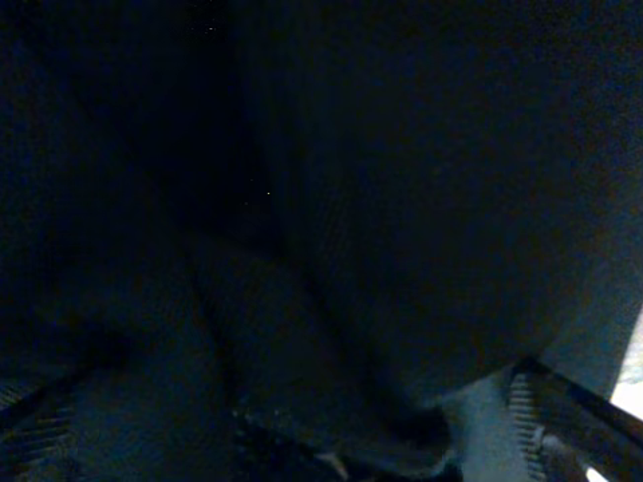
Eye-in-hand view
Find the distance between the spot at pixel column 503, row 192 and the camera.
A. 3.3 inches
B. 5.7 inches

A

Is the spot at pixel column 68, row 114 less than 2.5 inches from the camera?
A. Yes
B. No

B

Give me the depth of the spot at pixel column 146, row 339.
A. 1.8 inches
B. 6.7 inches
C. 3.5 inches

C

What's the depth to the spot at pixel column 158, row 52?
A. 3.1 inches
B. 0.7 inches
C. 6.3 inches
D. 1.5 inches

A

At what distance from the camera does the spot at pixel column 79, row 214 appear?
A. 1.6 inches
B. 3.4 inches
C. 1.1 inches
D. 2.3 inches

B

